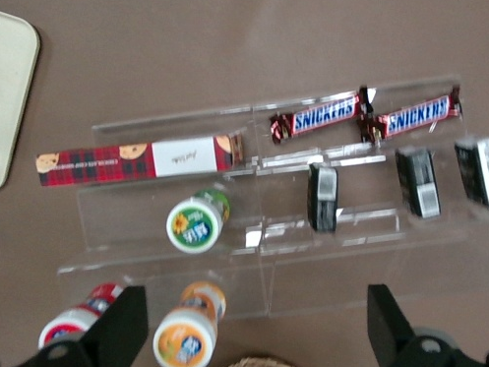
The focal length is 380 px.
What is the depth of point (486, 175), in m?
0.41
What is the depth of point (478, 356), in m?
0.57
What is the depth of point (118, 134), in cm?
55.7
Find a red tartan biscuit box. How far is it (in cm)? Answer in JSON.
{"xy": [219, 152], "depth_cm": 44.5}
